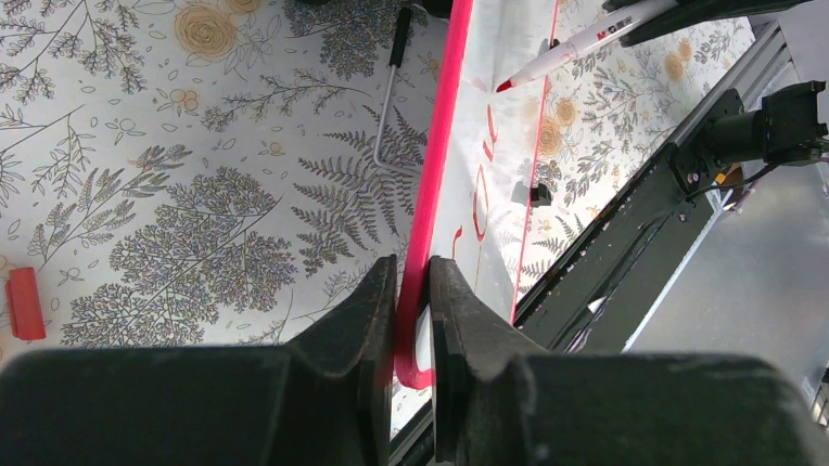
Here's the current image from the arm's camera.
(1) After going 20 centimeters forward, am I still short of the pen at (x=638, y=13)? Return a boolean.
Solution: False
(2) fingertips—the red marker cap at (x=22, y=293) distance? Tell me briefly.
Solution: approx 25.6 centimeters
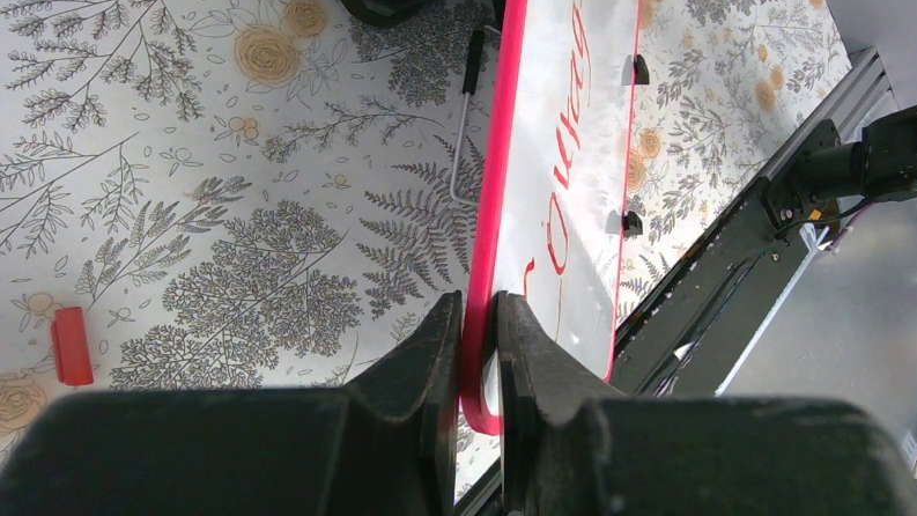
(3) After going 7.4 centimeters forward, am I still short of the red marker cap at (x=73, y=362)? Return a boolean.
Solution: False
